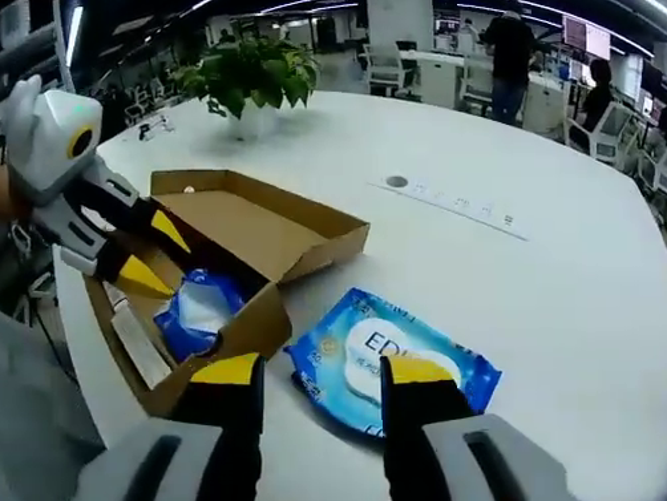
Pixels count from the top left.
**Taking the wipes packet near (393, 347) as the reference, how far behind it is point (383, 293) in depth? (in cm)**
~8.6cm

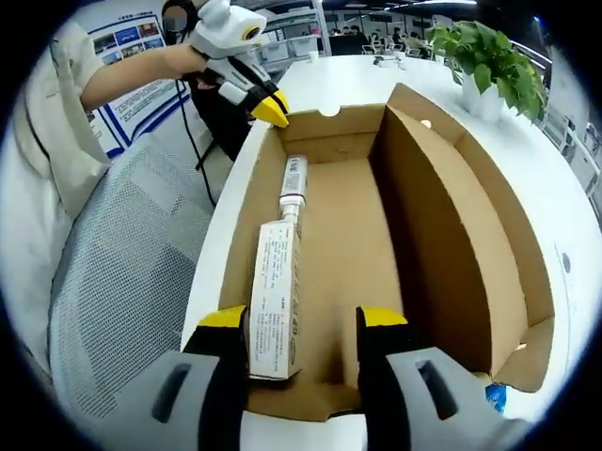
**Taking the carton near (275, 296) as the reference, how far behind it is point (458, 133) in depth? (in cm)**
~9.5cm

